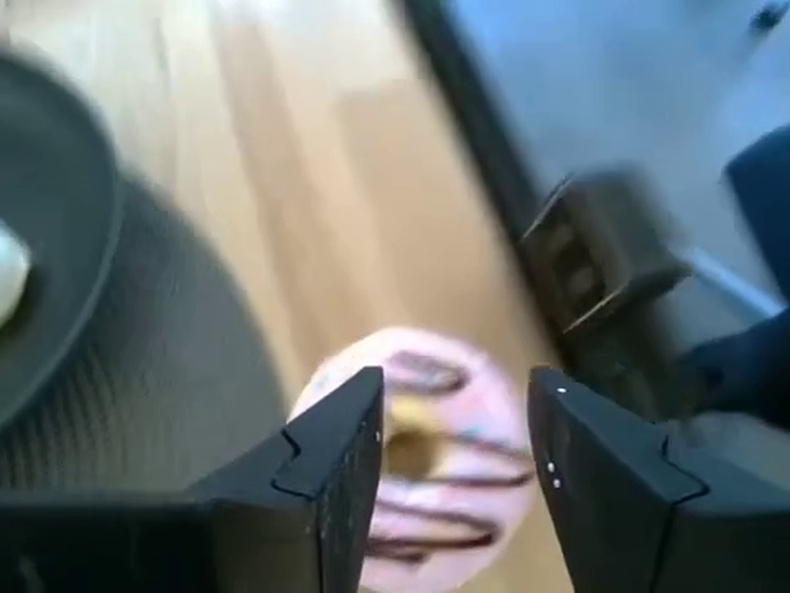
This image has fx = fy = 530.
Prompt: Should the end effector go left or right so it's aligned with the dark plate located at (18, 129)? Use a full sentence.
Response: To center on the dark plate located at (18, 129), the arm must translate left.

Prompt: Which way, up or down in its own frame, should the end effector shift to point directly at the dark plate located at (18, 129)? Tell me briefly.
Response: Go up.

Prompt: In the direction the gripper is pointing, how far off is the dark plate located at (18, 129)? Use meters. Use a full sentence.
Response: Measured along the approach axis, the fingertips are short of the dark plate located at (18, 129) by 0.140 m.

